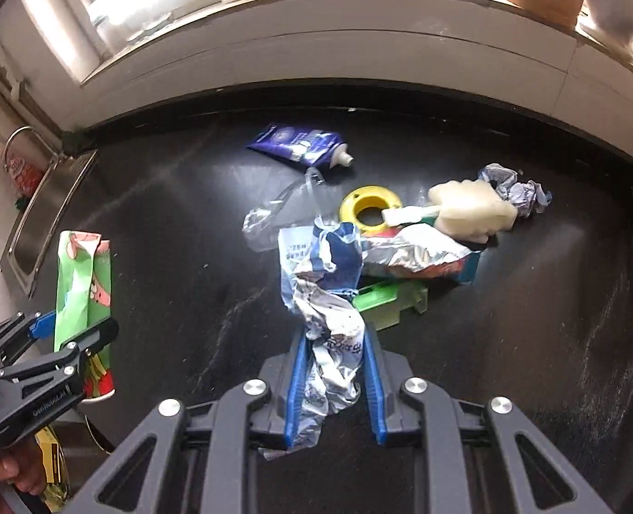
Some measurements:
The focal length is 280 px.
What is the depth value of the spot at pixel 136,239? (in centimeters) It's about 32.2 centimeters away.
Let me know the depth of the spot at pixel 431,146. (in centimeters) Roughly 28.0 centimeters.
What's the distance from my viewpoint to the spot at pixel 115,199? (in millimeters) Somewhere near 378 millimeters.
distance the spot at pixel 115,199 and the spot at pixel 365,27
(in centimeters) Around 44.5 centimeters.
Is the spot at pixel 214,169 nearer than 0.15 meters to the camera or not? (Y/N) N
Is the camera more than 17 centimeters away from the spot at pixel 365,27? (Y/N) Y
